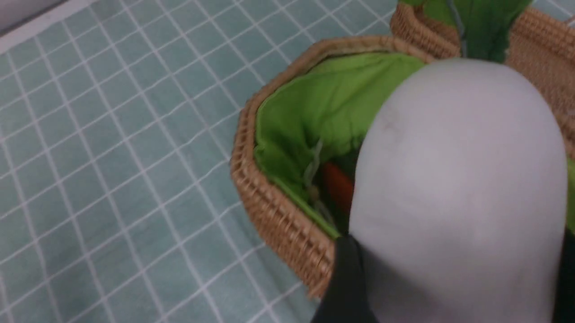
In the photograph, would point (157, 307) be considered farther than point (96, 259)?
No

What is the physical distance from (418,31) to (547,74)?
146mm

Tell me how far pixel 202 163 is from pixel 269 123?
0.467ft

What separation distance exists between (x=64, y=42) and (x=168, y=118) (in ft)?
0.681

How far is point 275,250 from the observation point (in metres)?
0.353

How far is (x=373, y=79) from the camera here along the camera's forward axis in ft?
1.107

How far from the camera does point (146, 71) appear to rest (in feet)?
1.621

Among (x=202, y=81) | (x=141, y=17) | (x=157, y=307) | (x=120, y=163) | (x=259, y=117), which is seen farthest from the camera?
(x=141, y=17)

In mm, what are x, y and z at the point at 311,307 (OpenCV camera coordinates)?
(13, 117, 344)

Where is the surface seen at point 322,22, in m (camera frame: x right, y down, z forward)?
(0.032, -0.179, 0.498)

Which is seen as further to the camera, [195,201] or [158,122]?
[158,122]

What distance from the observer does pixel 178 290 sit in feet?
1.199

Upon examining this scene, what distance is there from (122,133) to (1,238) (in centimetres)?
15.8

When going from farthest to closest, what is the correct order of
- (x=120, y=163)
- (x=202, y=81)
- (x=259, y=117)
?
1. (x=202, y=81)
2. (x=120, y=163)
3. (x=259, y=117)

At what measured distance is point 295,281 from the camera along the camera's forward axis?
0.355 metres

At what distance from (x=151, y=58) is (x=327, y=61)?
27.5 centimetres

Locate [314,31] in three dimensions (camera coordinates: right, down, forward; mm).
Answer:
(22, -166, 492)

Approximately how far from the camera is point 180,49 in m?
0.505

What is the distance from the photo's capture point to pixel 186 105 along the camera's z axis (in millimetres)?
463

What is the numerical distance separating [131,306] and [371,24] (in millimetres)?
397

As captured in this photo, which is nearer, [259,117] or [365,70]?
[259,117]

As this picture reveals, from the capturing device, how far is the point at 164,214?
1.320 feet

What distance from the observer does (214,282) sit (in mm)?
364
